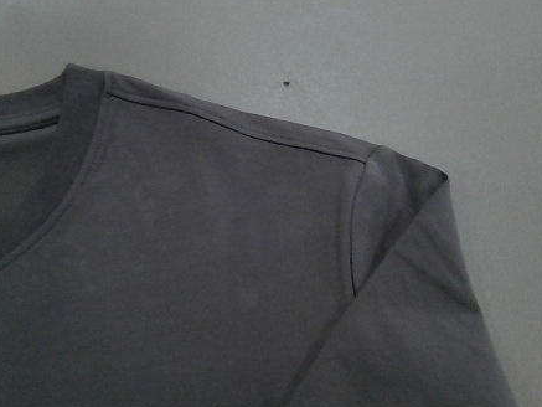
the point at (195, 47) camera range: 29.8 cm.
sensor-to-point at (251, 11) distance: 31.4 cm.
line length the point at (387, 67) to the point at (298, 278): 13.0 cm.
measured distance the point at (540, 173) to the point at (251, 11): 17.0 cm.
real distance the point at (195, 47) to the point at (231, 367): 16.6 cm.
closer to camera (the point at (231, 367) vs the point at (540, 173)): The point at (231, 367).
